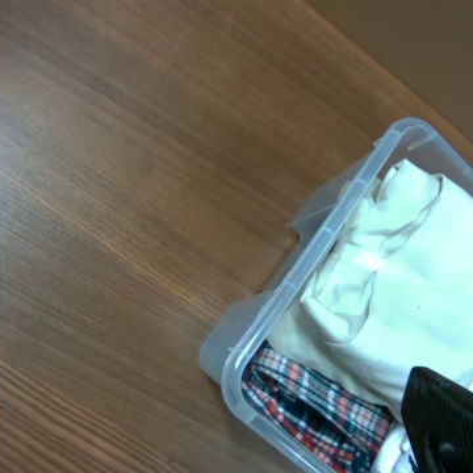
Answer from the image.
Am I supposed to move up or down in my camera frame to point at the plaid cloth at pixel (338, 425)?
down
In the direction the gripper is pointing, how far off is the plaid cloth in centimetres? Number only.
17.5
